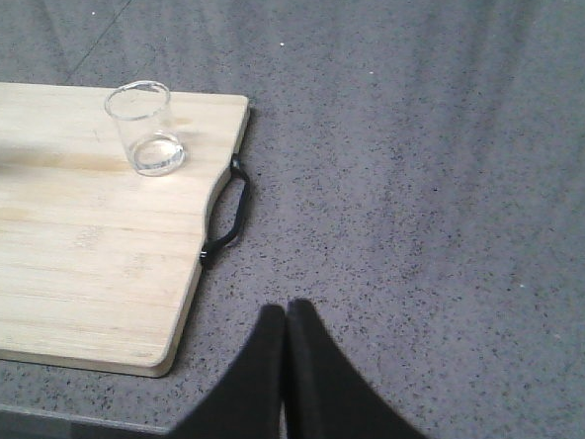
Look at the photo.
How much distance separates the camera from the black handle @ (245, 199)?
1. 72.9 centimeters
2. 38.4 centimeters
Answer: 2.
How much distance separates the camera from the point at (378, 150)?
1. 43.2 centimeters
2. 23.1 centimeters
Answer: 1.
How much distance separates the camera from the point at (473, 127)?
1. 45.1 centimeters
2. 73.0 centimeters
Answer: 1.
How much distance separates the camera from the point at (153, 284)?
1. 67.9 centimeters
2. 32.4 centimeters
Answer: 2.
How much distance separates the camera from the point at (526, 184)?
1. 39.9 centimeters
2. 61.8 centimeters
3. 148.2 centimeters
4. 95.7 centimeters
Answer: 1.
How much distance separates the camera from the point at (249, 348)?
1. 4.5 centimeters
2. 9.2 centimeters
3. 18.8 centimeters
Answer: 2.
